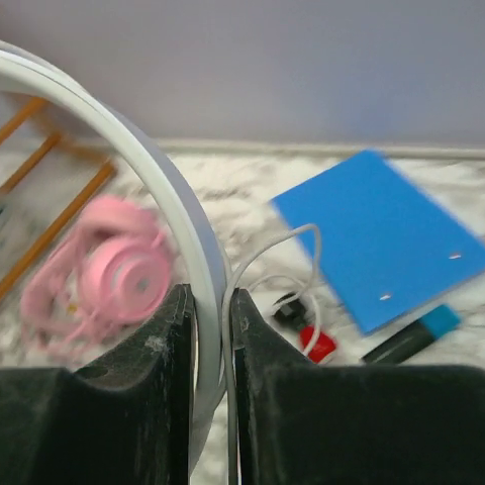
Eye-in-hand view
Measuring x from the photo's centre, increasing to the left, is the ear cup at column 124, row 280's horizontal error negative or positive?
=> positive
Spin the picture a full turn in its own plane. Which side of the blue folder is the ear cup on then, right or left?
=> left
Of the two ends of the x-interval covering the blue folder and the pink headphones, which, right or left, is set by the pink headphones?
=> left
